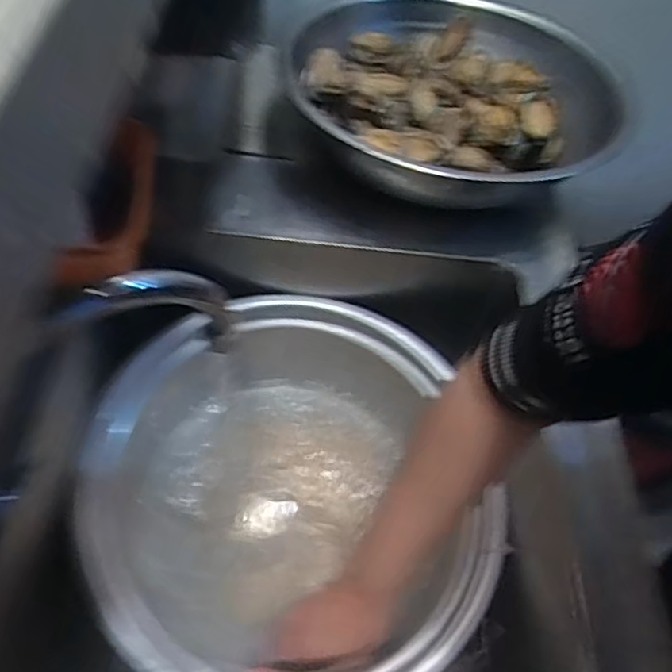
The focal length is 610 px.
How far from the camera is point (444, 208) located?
2.171 ft

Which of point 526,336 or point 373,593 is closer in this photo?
point 526,336

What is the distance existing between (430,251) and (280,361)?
28.3 centimetres

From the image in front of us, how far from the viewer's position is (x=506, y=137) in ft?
2.279

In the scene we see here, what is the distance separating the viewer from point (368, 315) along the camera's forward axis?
28.58 inches

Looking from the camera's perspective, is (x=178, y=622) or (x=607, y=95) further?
(x=607, y=95)

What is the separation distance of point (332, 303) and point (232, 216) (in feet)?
0.523

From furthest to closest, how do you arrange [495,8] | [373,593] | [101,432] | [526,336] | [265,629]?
[495,8] > [101,432] > [265,629] > [373,593] > [526,336]

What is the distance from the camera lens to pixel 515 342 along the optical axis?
0.470 metres

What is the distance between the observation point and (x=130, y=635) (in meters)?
0.538

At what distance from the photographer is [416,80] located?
27.99 inches

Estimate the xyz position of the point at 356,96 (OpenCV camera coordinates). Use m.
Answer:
(0.022, -0.265, 0.677)

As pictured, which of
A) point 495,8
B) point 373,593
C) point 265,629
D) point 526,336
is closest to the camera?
point 526,336

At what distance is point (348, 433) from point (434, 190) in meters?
0.339

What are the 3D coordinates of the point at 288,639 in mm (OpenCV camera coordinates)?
(-51, 318, 640)

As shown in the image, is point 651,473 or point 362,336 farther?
point 651,473

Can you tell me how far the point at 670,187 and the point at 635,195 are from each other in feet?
0.130

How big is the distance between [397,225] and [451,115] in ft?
0.500

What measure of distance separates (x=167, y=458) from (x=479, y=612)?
15.37 inches

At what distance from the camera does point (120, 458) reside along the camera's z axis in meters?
0.708

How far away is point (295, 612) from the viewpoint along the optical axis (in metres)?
0.664

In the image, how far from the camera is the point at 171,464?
740mm

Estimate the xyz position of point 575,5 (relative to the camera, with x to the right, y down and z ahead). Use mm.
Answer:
(300, -417, 794)
